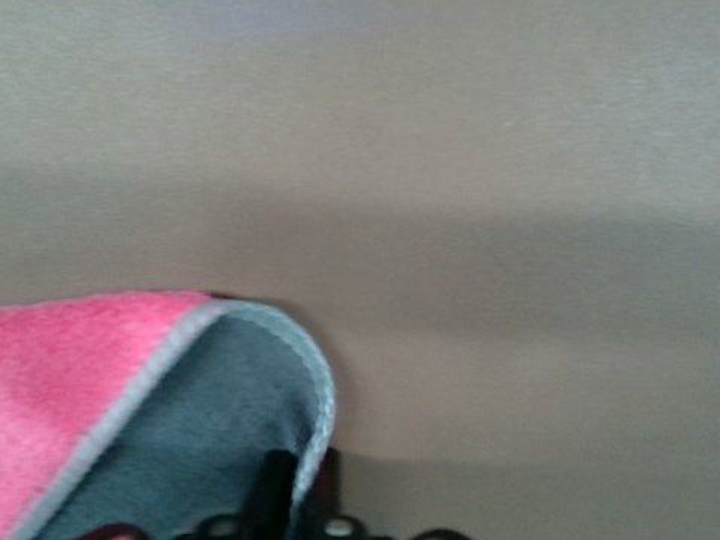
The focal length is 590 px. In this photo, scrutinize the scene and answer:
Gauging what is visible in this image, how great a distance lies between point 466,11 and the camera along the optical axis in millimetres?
132

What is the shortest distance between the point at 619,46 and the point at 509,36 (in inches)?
1.00

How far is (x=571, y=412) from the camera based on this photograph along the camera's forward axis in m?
0.150

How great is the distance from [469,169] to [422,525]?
0.094 m

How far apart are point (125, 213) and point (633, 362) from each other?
0.131m

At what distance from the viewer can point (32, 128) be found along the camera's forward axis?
0.439 feet

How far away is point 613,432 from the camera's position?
0.496 ft

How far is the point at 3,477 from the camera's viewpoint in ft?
0.456

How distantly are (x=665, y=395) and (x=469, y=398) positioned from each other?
50mm

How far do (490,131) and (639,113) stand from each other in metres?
0.035

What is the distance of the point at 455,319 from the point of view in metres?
0.145

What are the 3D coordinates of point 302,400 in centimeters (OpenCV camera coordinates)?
(-1.5, 3.3, 14.6)

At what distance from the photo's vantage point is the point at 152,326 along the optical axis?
13.8 centimetres

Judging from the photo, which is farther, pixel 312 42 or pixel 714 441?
pixel 714 441

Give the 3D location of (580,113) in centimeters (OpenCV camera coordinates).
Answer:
(5.1, -3.6, 13.7)

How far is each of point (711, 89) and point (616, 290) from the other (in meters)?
0.051

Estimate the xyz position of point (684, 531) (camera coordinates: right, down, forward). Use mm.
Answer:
(87, 70, 157)

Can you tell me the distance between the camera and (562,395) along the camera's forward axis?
14.9cm

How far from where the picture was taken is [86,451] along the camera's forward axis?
138 millimetres
